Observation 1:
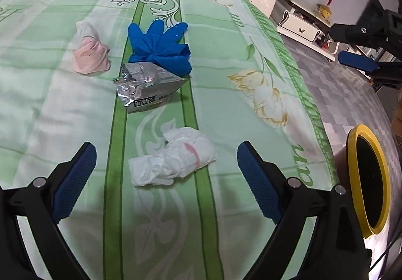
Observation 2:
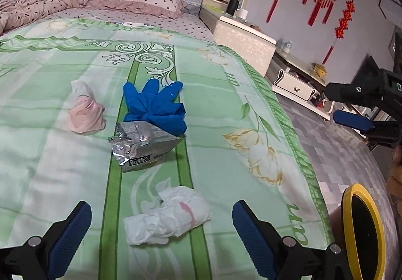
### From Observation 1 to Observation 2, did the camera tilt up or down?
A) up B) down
A

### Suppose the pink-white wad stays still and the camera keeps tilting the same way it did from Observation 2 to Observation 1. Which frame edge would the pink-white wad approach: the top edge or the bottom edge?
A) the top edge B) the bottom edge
A

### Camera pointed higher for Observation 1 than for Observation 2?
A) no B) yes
A

